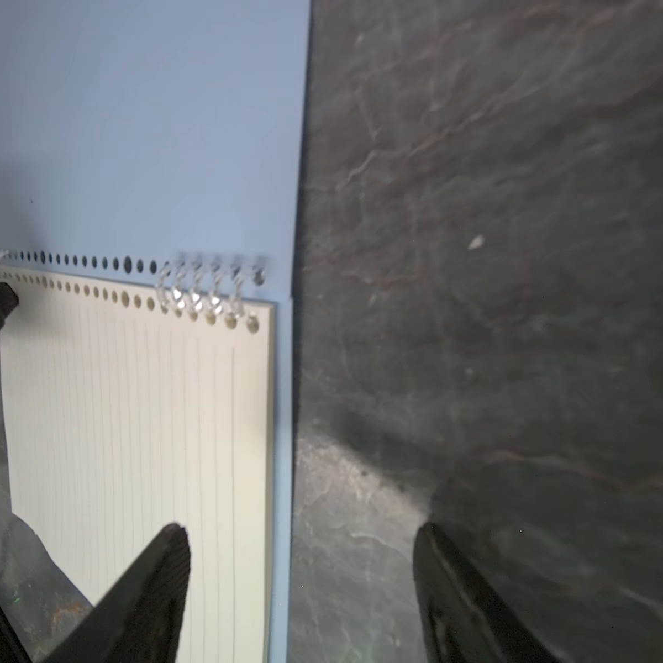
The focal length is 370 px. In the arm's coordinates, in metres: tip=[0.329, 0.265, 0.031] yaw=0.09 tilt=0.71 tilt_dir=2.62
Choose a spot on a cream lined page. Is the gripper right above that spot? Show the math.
Cream lined page: pixel (137, 392)
Going straight down, the gripper lands at: (343, 504)
Offset right in the picture ≈ -0.101 m
Offset up in the picture ≈ 0.018 m
Picture right, in the arm's axes = (cos(yaw), sin(yaw)) = (cos(0.09), sin(0.09)) = (0.996, 0.090)
Picture up, in the arm's axes = (-sin(yaw), cos(yaw)) = (-0.090, 0.996)
Move = offset right × picture right + offset up × picture up = -0.101 × (0.996, 0.090) + 0.018 × (-0.090, 0.996) = (-0.102, 0.009) m
New position = tip + move = (0.329, 0.265) + (-0.102, 0.009) = (0.227, 0.274) m
Length of the move = √((-0.102)² + 0.009²) = 0.102 m
Lined up (within 0.02 m)? 0.102 ≥ 0.02, so no
